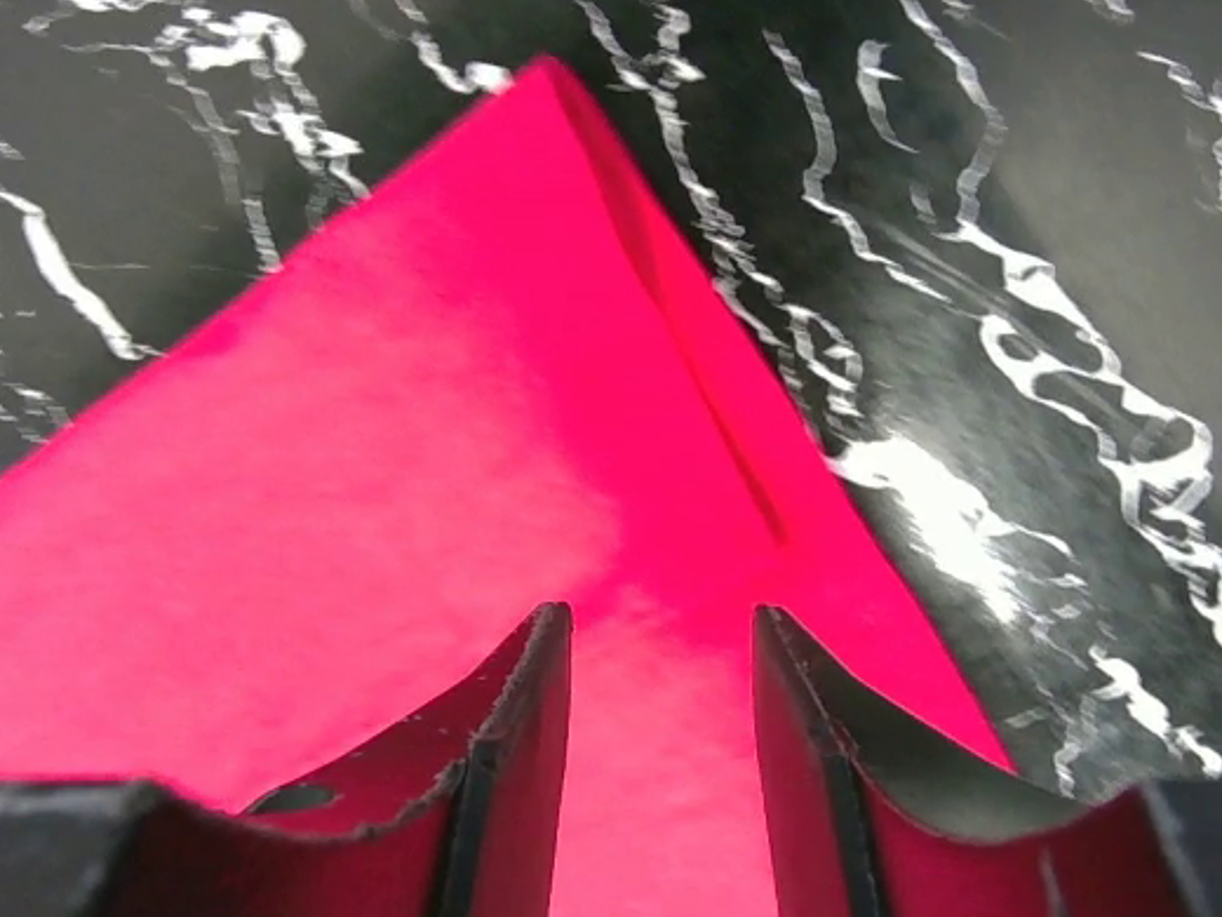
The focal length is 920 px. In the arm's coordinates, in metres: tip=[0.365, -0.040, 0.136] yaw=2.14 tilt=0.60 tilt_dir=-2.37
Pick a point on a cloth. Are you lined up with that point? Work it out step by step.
Cloth: at (450, 476)
Where the gripper would land if it went straight down: (723, 456)
Error right in the image ≈ -0.083 m
Error up in the image ≈ -0.007 m
Image right, in the arm's axes = (cos(yaw), sin(yaw)) = (cos(2.14), sin(2.14)) = (-0.539, 0.842)
Image up, in the arm's axes = (-sin(yaw), cos(yaw)) = (-0.842, -0.539)
Move = error right · image right + error up · image up = -0.083 · (-0.539, 0.842) + (-0.007) · (-0.842, -0.539) = (0.051, -0.066) m
New position = tip + move = (0.365, -0.040) + (0.051, -0.066) = (0.416, -0.106) m
Distance to move = √(0.051² + (-0.066)²) = 0.083 m
Lined up (within 0.02 m)? 0.083 ≥ 0.02, so no
